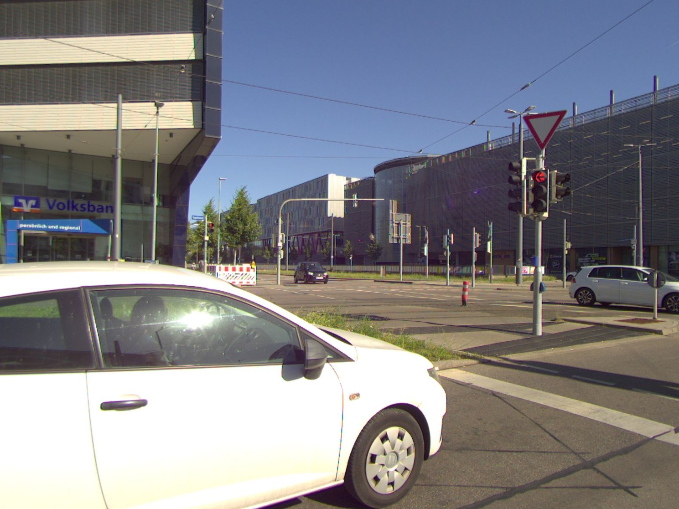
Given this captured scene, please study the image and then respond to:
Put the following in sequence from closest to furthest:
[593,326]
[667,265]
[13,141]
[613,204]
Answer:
1. [593,326]
2. [13,141]
3. [667,265]
4. [613,204]

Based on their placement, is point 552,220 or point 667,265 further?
point 552,220

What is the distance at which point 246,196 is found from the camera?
3652cm

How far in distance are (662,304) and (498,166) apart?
6907cm

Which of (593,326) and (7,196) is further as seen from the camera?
(7,196)

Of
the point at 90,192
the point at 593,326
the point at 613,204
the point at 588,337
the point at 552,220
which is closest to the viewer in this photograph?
the point at 588,337

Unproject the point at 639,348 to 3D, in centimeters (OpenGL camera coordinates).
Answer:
(503, -152, -775)

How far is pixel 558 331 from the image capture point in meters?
9.13

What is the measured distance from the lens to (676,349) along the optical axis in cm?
771

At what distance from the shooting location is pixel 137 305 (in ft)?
8.64

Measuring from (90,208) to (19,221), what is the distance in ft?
15.4

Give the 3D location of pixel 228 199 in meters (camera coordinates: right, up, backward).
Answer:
(-8.81, 4.16, -35.21)

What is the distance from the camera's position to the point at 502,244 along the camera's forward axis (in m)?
78.3

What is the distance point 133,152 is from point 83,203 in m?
4.77

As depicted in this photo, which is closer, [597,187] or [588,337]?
[588,337]

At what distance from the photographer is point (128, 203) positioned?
31968mm

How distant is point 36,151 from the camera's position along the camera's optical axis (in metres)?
29.1

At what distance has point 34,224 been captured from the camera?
26.8m

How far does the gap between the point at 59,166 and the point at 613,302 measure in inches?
1290

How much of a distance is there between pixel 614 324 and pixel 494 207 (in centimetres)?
7349

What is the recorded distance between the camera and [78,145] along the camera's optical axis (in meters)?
28.8

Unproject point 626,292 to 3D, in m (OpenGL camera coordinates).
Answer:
(9.42, -1.21, -15.19)

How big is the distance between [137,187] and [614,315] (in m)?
34.8
